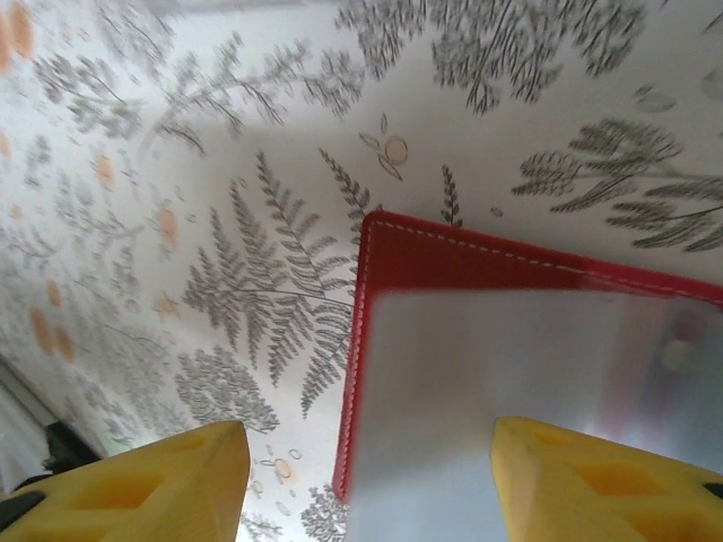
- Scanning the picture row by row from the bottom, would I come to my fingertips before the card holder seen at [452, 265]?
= yes
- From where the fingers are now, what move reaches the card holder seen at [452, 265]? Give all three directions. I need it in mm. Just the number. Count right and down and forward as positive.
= (22, -24, 35)
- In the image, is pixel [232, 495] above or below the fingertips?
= below
